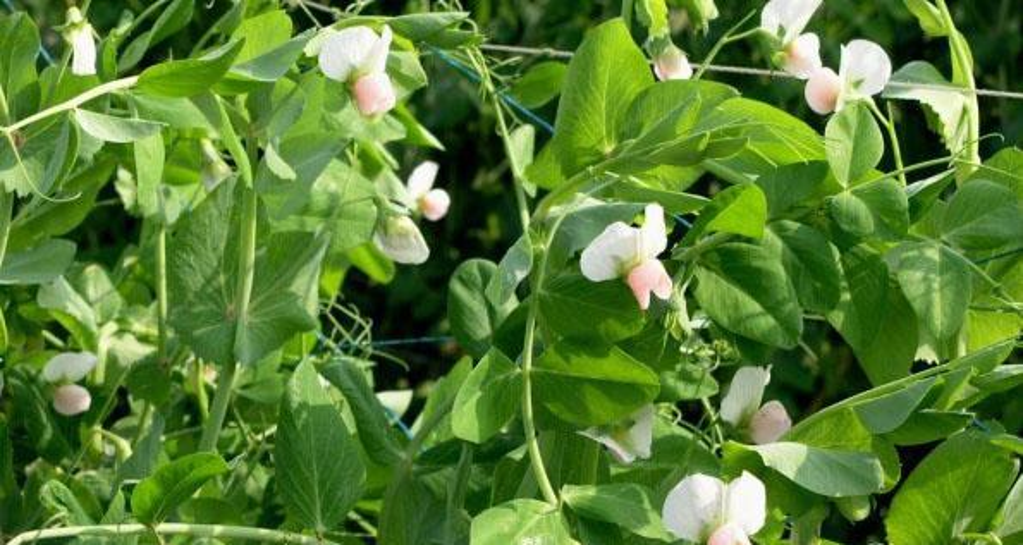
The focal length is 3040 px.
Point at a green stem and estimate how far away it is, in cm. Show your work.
Position in the image: (172, 530)
Edge pixels: (14, 537), (334, 544)
Size in the image = √((334 − 14)² + (544 − 537)²) = 320 px
Real size ≈ 10.9 cm
Depth = focal length × real size ÷ size in the image = 3040 × 10.9 ÷ 320 = 103.5 cm
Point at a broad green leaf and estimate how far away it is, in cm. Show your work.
Position in the image: (219, 284)
Edge pixels: (179, 224), (293, 336)
Size in the image = √((293 − 179)² + (336 − 224)²) = 160 px
Real size ≈ 5.9 cm
Depth = focal length × real size ÷ size in the image = 3040 × 5.9 ÷ 160 = 112.1 cm
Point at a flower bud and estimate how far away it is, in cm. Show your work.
Position in the image: (81, 43)
Edge pixels: (74, 7), (86, 74)
Size in the image = √((86 − 74)² + (74 − 7)²) = 68 px
Real size ≈ 2.4 cm
Depth = focal length × real size ÷ size in the image = 3040 × 2.4 ÷ 68 = 107.3 cm
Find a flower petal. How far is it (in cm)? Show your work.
Position in the image: (693, 508)
Edge pixels: (674, 535), (714, 477)
Size in the image = √((714 − 674)² + (535 − 477)²) = 70 px
Real size ≈ 2.3 cm
Depth = focal length × real size ÷ size in the image = 3040 × 2.3 ÷ 70 = 99.9 cm
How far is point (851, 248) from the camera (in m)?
1.05
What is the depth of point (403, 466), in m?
1.08
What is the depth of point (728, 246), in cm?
102.9
